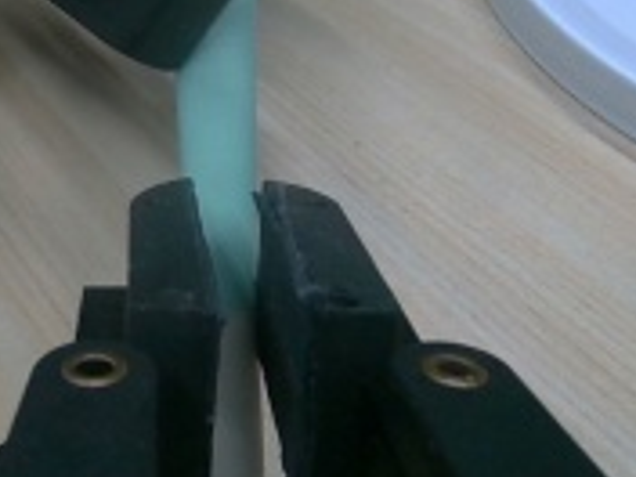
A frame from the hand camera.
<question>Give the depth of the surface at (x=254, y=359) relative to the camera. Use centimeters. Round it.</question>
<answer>Looks like 9 centimeters.</answer>
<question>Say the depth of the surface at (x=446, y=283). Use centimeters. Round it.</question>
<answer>16 centimeters or so.</answer>
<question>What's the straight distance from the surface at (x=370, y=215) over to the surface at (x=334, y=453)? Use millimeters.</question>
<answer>That's roughly 94 millimeters.</answer>
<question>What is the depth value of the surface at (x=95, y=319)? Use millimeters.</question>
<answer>Estimated at 85 millimeters.</answer>
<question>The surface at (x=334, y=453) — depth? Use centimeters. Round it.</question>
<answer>Close to 8 centimeters.</answer>
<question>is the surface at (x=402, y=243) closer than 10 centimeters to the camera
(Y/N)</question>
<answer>N</answer>
